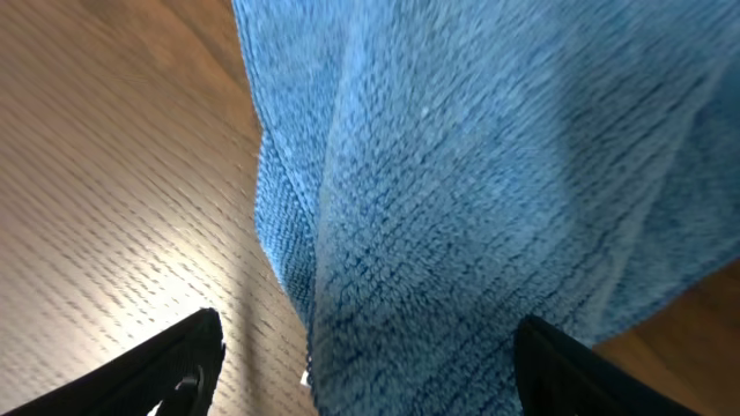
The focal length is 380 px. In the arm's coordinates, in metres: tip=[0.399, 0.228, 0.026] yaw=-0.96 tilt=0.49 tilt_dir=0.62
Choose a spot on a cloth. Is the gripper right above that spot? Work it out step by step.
Cloth: pixel (500, 184)
Spot straight below the gripper: (367, 319)
Gap right in the image ≈ 0.045 m
Gap up in the image ≈ 0.044 m
Image right, in the arm's axes = (cos(yaw), sin(yaw)) = (cos(-0.96), sin(-0.96)) = (0.574, -0.819)
Image up, in the arm's axes = (-sin(yaw), cos(yaw)) = (0.819, 0.574)
Move = gap right * image right + gap up * image up = 0.045 * (0.574, -0.819) + 0.044 * (0.819, 0.574) = (0.062, -0.012) m
Target = tip + move = (0.399, 0.228) + (0.062, -0.012) = (0.461, 0.216) m
Distance to move = sqrt(0.062^2 + (-0.012)^2) = 0.063 m
Lined up (within 0.02 m)? 0.063 >= 0.02, so no
